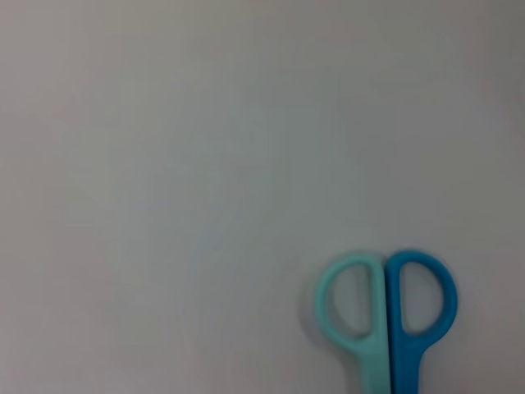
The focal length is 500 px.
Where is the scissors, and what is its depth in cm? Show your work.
Position in the image: (387, 338)
Edges: (317, 322), (453, 322)
Size in pixels = 453 - 317 = 136 px
Actual size ≈ 5.0 cm
Depth = focal length * actual size / size in pixels = 500 * 5.0 / 136 = 18.4 cm
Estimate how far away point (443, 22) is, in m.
0.19
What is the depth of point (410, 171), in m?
0.18
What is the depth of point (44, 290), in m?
0.17
